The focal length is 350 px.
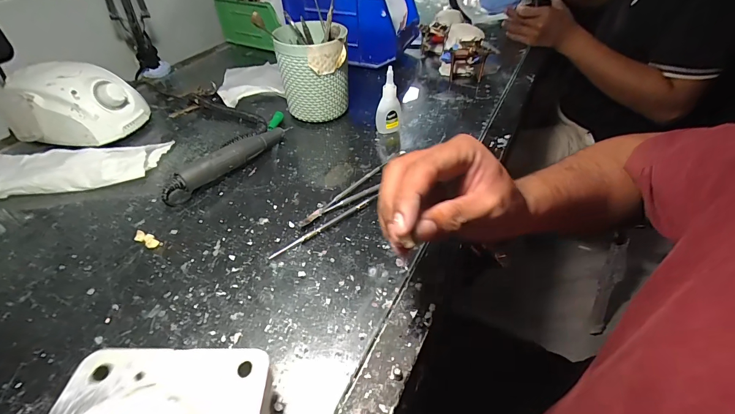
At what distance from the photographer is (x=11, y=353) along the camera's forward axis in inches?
10.42

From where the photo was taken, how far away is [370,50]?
604 mm

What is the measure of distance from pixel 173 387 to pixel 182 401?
0.035 feet

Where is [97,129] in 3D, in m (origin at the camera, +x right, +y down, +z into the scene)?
(-0.344, -0.099, 0.443)

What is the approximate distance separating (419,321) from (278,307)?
115 mm

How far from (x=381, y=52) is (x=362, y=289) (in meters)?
0.457

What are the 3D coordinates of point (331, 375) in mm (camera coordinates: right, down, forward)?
(-26, 120, 249)

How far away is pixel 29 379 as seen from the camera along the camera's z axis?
0.821 ft

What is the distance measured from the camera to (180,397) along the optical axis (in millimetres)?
194

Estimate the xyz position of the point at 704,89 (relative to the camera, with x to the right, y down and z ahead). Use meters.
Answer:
(0.589, -0.206, 0.609)

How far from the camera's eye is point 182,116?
1.713ft

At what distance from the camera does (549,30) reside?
0.672 metres

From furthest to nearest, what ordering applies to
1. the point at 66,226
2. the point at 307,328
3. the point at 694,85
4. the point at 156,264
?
the point at 694,85 → the point at 66,226 → the point at 156,264 → the point at 307,328

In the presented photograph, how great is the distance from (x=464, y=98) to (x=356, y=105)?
6.60 inches

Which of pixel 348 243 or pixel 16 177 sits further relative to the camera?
pixel 16 177

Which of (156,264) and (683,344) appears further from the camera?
(156,264)

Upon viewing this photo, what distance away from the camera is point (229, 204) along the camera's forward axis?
378 millimetres

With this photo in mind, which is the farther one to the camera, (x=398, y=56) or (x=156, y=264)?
(x=398, y=56)

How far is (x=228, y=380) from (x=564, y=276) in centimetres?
115.0

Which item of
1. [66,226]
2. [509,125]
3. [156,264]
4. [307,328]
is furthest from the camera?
[509,125]

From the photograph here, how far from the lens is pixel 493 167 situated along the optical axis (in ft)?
0.781

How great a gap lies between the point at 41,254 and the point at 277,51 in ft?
1.079

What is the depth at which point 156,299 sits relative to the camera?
295 millimetres
